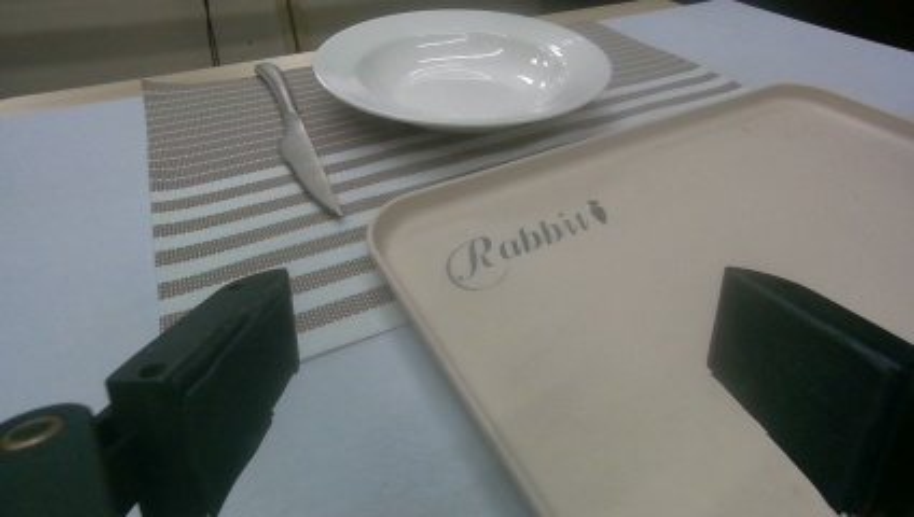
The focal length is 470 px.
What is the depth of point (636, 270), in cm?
22.8
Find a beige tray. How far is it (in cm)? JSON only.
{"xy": [764, 184], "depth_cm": 28.3}
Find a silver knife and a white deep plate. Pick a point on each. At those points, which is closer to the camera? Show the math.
Silver knife: at (296, 149), depth ≈ 29.6 cm
White deep plate: at (451, 70), depth ≈ 38.4 cm
Depths: 29.6 < 38.4
Closer to the camera: silver knife
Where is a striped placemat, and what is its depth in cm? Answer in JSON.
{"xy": [240, 225], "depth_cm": 24.7}
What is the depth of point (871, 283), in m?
0.226
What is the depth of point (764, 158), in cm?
30.4
